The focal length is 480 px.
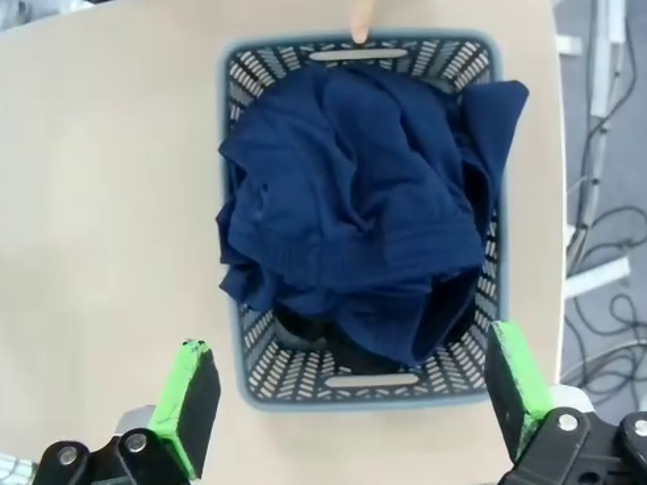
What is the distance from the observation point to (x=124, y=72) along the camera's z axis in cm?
48.5

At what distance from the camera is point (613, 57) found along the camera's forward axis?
4.076 ft

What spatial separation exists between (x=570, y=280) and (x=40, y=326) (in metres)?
1.371

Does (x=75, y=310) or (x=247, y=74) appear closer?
(x=247, y=74)

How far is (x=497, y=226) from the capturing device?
36.2 centimetres

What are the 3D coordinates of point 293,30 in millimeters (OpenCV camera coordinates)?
(-34, -220, 467)

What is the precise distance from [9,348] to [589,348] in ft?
5.031

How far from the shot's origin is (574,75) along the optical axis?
1267 mm

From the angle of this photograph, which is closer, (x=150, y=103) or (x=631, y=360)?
(x=150, y=103)

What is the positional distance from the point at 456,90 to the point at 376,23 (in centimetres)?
10.9

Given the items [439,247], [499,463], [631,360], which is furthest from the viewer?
[631,360]

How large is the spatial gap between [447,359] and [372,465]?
0.180 meters

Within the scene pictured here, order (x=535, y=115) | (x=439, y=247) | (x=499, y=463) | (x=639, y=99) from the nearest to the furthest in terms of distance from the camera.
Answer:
(x=439, y=247), (x=535, y=115), (x=499, y=463), (x=639, y=99)

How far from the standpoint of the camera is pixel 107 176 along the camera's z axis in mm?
500

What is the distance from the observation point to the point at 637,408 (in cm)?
137.0

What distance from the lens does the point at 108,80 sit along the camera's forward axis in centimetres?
48.8

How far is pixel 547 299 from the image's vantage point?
481mm

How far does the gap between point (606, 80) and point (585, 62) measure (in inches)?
3.55

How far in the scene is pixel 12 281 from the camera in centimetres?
52.6

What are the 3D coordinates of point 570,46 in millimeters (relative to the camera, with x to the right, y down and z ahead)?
(739, -599, 1238)

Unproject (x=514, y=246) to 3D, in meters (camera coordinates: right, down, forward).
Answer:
(0.200, 0.004, 0.476)

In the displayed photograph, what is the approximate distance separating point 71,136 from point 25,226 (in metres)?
0.129

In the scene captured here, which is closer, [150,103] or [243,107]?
[243,107]
